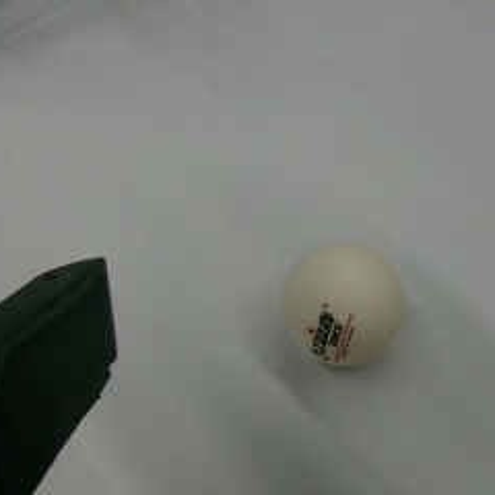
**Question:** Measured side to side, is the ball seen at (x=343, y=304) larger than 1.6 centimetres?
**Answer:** Yes

